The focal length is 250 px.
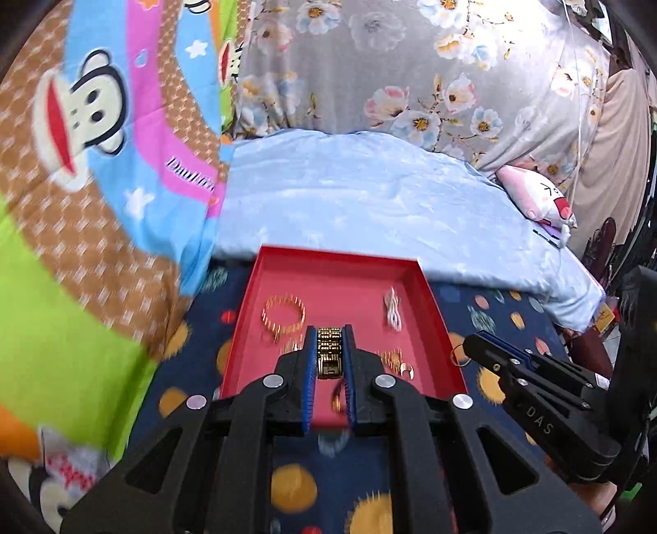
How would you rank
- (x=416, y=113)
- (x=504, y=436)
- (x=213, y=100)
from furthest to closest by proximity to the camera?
(x=416, y=113) → (x=213, y=100) → (x=504, y=436)

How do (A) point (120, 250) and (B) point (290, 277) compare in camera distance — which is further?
(B) point (290, 277)

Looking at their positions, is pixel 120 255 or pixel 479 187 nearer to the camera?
pixel 120 255

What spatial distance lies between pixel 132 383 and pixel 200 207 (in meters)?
0.29

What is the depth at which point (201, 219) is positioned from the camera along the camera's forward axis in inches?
14.15

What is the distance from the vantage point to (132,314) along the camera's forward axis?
22.2cm

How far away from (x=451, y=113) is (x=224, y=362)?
1171mm

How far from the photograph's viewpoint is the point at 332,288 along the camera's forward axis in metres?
0.37

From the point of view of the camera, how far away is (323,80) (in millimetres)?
808

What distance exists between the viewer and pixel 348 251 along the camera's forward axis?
398 mm

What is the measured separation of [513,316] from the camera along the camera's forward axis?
14.90 inches

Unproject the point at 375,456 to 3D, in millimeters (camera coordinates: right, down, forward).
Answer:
(46, 186, 195)

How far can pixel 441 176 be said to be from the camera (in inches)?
33.55

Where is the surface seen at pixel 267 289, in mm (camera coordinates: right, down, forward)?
(-87, 32, 350)

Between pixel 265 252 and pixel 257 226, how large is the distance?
7.5 cm

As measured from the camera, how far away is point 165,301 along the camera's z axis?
27.4 cm

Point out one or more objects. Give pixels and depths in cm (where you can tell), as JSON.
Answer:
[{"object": "gold beaded bangle", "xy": [283, 314]}, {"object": "pink plush toy", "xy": [541, 197]}, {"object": "gold link bracelet", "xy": [329, 351]}, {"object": "silver chain", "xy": [391, 309]}, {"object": "light blue sheet", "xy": [369, 197], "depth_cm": 57.2}, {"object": "monkey-print blanket", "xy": [82, 164]}]

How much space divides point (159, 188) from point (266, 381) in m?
0.41
